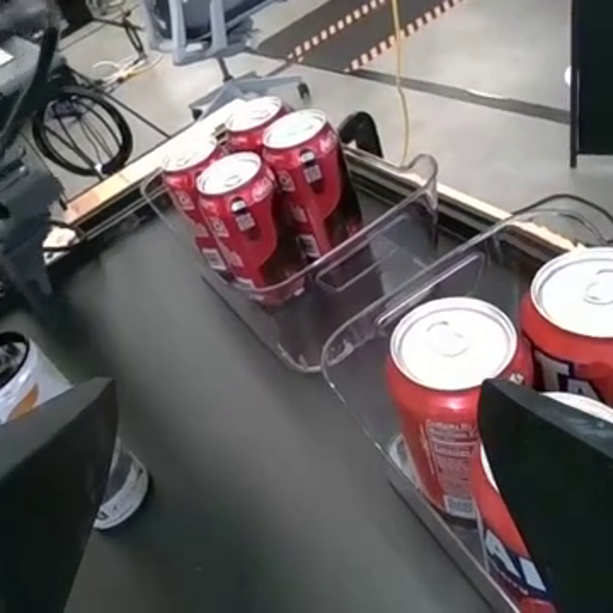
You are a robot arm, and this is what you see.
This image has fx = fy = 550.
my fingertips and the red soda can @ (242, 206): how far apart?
33.3 cm
